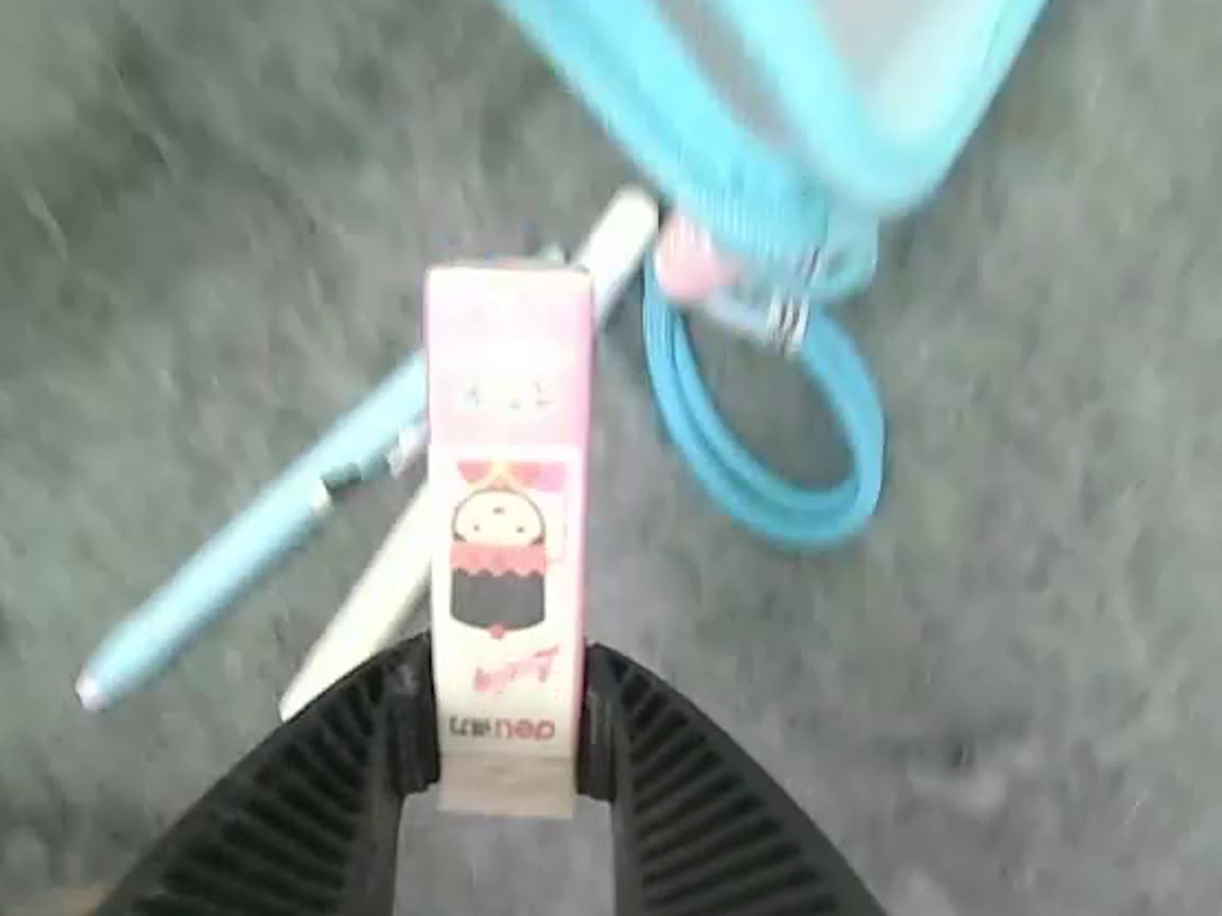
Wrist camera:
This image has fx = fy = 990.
For a two-finger grasp, how wide is the pink box? In inches, please. Just the number. 0.7
Tell me the distance between the camera and the pink box. In inches, please. Just the number. 4.2
What's the end-to-end length of the pink box? In inches, please. Just the number. 2.7
